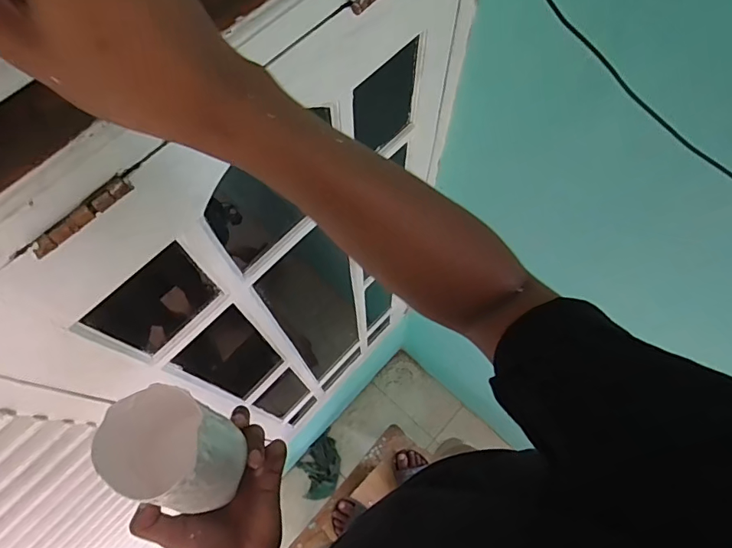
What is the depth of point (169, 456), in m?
0.337
